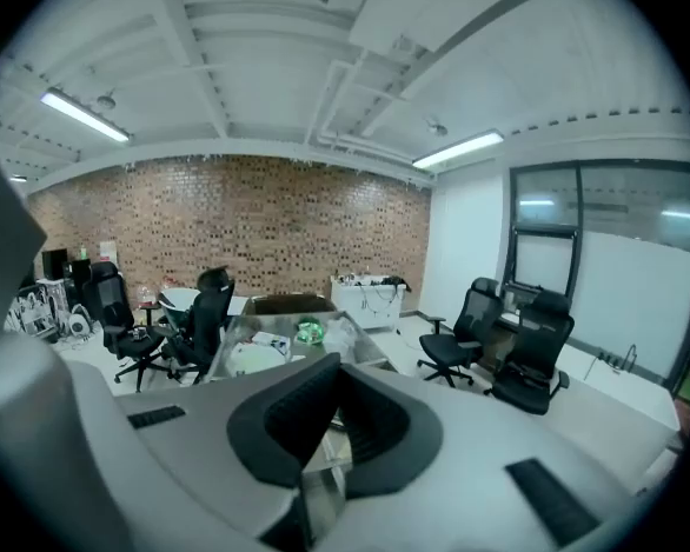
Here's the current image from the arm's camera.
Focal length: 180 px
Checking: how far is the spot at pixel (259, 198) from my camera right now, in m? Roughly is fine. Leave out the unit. 2.05
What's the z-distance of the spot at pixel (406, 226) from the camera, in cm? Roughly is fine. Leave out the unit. 285
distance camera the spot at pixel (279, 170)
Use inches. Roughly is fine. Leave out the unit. 80
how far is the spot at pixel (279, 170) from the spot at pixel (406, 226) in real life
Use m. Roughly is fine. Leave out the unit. 2.17
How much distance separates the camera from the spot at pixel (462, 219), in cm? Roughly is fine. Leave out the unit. 234
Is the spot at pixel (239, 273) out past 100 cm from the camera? Yes
